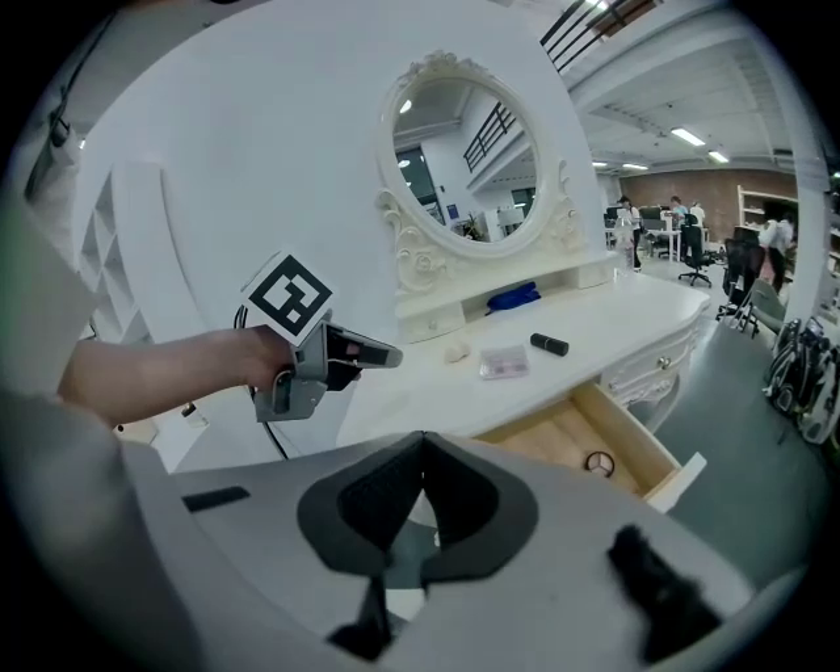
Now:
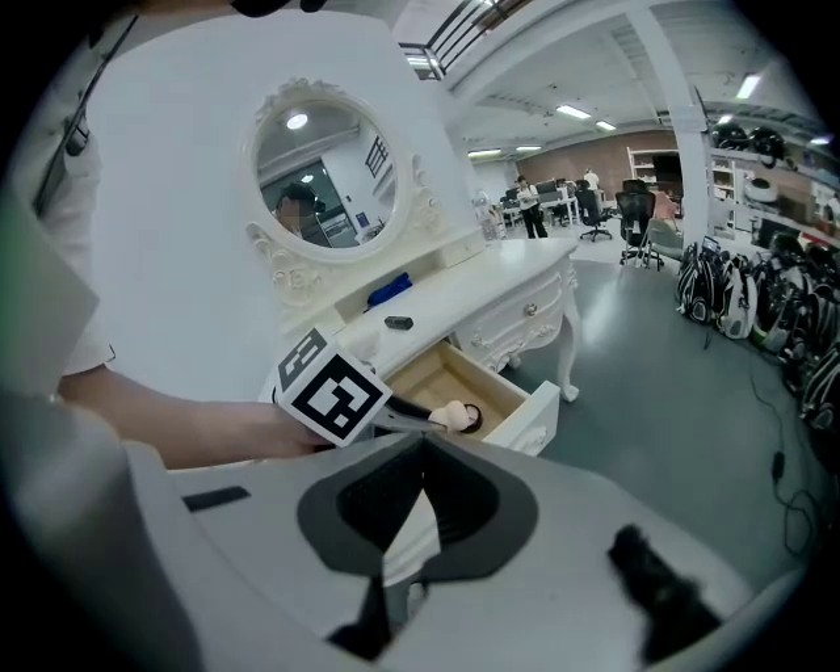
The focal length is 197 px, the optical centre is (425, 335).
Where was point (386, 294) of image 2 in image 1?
[512, 301]
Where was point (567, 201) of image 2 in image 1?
[670, 233]
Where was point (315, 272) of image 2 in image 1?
[442, 259]
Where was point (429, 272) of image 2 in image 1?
[557, 287]
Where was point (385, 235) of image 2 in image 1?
[520, 238]
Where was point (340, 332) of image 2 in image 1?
[460, 330]
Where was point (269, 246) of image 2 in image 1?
[400, 220]
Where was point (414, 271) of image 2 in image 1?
[541, 282]
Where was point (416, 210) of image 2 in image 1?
[556, 219]
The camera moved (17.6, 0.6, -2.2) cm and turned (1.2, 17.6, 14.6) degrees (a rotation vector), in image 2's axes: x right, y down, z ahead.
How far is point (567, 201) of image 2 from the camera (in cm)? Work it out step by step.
Same point in image 1: (670, 233)
Lens distortion: too large to triangulate
Estimated depth ≈ 342.8 cm
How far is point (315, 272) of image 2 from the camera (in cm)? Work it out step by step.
Same point in image 1: (442, 259)
Lens distortion: too large to triangulate
Estimated depth ≈ 57.7 cm
